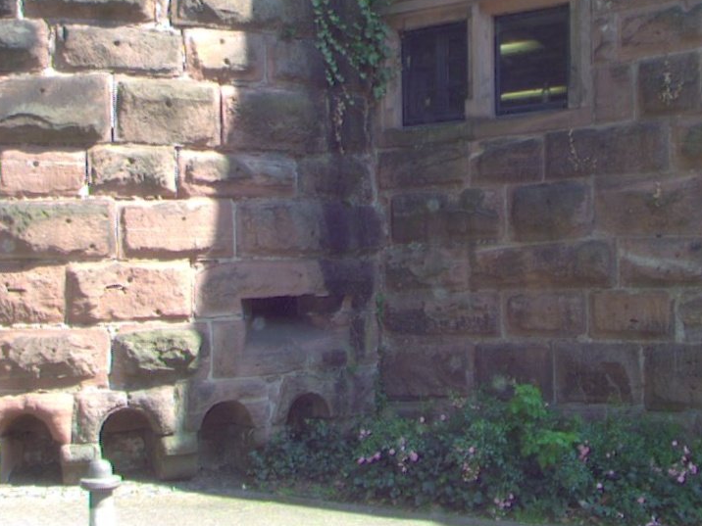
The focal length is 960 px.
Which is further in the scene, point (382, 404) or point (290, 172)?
point (382, 404)

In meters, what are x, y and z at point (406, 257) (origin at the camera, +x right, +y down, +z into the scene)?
(0.46, -0.04, 8.02)

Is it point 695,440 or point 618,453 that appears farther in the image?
point 695,440

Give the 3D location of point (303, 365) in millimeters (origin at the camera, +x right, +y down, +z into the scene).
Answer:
(-375, 778, 7539)

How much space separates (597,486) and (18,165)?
14.7ft

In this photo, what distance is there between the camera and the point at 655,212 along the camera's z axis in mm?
6917

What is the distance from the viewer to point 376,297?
318 inches

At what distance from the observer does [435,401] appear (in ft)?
25.7

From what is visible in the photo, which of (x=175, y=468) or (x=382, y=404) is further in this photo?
(x=382, y=404)

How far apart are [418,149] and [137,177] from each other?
2.33 m

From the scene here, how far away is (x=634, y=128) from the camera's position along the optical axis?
705 cm

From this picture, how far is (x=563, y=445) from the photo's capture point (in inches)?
234

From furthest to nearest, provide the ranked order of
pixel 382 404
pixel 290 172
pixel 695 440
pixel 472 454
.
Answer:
pixel 382 404 > pixel 290 172 > pixel 695 440 > pixel 472 454

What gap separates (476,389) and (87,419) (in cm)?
302

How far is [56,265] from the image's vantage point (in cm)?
683

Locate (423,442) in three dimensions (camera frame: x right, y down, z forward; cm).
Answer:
(51, 123, 680)

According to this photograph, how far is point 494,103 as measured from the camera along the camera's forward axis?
25.4ft

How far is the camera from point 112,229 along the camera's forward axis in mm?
6863

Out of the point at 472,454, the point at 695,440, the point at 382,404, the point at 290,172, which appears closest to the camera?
the point at 472,454

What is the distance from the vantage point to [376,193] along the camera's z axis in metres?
8.12

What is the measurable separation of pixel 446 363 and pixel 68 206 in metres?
3.16

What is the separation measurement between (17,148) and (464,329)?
3.60 meters

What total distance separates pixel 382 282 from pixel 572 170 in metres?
1.83
